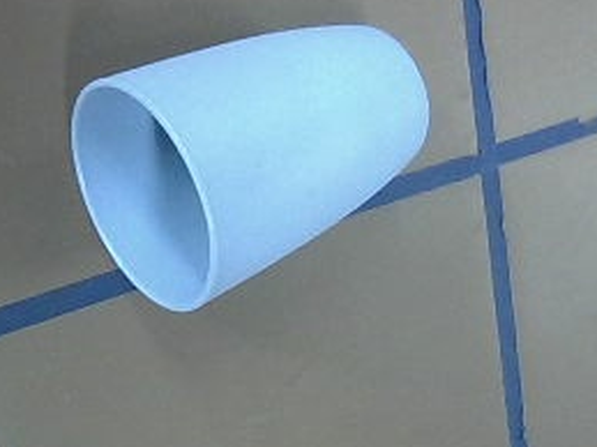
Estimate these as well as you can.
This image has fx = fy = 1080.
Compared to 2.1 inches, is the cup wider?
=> yes
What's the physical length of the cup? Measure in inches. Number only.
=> 4.9
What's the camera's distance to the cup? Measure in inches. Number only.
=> 12.1
